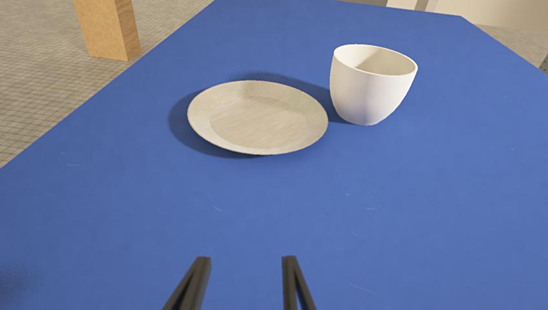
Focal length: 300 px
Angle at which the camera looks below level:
39°
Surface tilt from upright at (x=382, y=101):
8°
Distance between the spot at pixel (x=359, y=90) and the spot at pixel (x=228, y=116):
13.3 centimeters
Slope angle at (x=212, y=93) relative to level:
28°
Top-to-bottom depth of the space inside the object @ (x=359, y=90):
5.8 centimeters
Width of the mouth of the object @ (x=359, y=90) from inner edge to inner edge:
8.0 centimeters
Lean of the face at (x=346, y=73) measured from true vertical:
1°
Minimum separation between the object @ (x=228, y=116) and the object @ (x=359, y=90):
1.3 centimeters
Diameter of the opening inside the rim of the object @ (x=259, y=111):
13.8 centimeters
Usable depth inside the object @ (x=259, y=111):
1.0 centimeters
